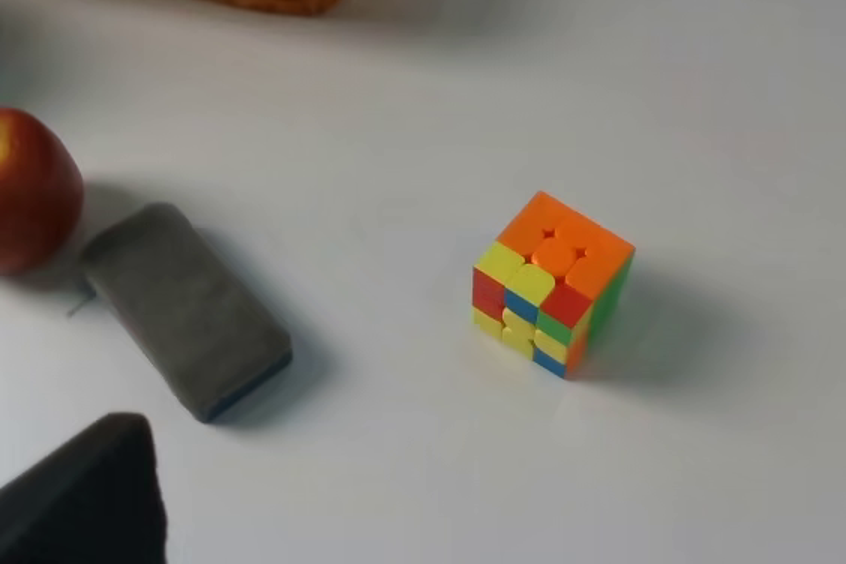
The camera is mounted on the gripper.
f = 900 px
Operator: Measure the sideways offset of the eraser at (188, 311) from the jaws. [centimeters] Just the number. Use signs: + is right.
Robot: -14
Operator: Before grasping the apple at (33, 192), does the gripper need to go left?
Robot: Yes.
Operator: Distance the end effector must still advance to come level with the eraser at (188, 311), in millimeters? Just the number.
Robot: 277
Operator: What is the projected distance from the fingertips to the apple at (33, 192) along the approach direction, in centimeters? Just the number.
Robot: 30
